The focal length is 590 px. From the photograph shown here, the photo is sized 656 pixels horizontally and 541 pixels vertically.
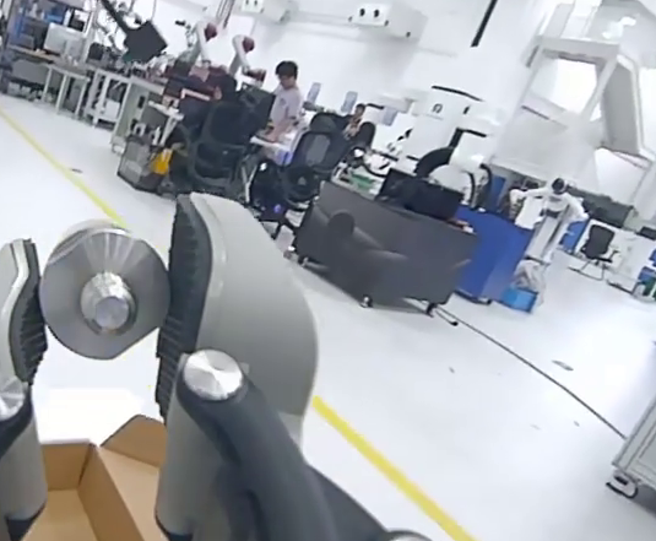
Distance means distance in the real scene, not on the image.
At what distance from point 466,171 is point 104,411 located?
3245mm

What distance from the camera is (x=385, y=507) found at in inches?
75.73

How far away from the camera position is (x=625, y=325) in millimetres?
5868

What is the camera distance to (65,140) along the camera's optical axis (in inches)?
186.57

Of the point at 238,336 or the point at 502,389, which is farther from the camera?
the point at 502,389

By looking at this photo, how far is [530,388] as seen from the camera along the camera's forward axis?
3.560 metres

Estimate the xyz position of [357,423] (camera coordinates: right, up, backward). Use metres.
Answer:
(0.093, -0.566, -2.324)

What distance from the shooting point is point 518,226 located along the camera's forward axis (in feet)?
15.351

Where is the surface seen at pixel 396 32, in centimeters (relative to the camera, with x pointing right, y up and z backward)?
(69.7, 248.6, -651.1)

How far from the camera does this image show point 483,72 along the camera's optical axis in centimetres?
605.4

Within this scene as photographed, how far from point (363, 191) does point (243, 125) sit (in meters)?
0.942

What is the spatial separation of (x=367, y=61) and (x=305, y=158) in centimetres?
259.9

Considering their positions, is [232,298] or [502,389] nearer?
[232,298]

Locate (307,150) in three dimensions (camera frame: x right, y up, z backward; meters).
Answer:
(-0.161, 0.878, -4.442)

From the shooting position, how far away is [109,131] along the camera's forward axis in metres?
5.594

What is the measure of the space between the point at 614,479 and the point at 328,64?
16.505 ft

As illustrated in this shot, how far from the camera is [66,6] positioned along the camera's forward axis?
550.0cm

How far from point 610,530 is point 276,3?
19.056 ft

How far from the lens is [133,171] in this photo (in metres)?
4.223

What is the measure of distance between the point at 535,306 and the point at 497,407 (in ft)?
7.600
